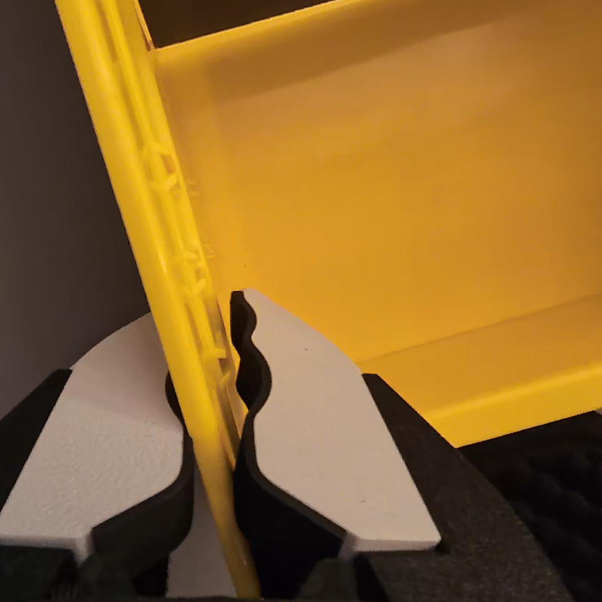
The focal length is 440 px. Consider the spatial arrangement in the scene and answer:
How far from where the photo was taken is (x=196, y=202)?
0.17 meters

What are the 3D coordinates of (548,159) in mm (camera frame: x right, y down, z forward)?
(93, -54, 197)

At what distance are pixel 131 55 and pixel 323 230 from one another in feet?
0.33

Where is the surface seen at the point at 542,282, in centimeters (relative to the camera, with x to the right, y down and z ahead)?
(9.6, -0.6, 20.5)

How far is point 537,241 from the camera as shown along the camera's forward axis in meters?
0.20

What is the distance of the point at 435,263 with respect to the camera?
0.19 metres

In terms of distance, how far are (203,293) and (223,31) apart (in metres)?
0.10

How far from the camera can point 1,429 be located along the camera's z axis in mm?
70

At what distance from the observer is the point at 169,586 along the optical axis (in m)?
0.19

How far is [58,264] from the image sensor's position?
15.8cm

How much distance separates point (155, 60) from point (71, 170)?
4.9cm

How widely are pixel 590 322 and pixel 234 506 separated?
16.4 cm

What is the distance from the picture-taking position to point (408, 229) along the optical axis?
0.616ft

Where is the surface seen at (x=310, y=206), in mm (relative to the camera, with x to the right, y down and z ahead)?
(2, -36, 177)

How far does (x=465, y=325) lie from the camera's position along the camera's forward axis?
200 mm

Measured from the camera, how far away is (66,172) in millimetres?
155
